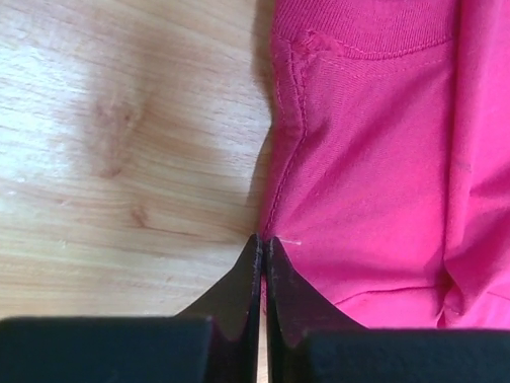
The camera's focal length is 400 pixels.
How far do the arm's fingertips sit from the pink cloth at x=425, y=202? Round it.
approx. 7 centimetres
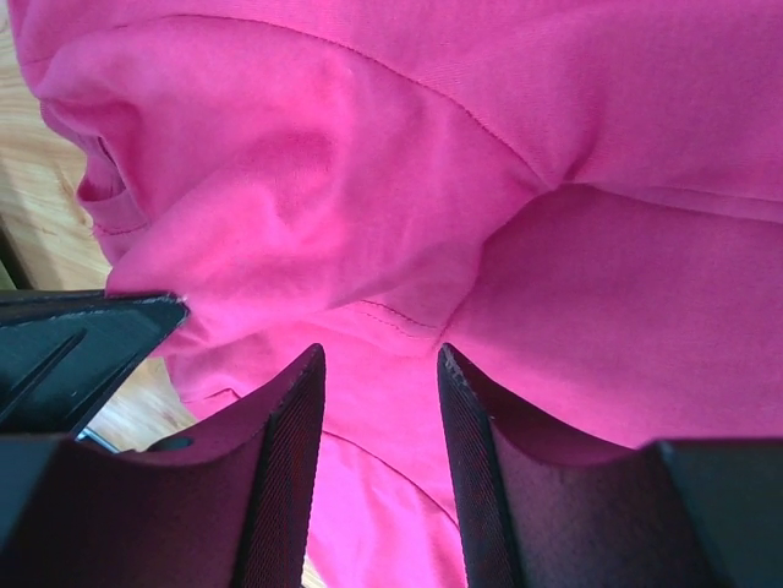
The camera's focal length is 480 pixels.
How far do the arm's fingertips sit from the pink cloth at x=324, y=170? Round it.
approx. 6 centimetres
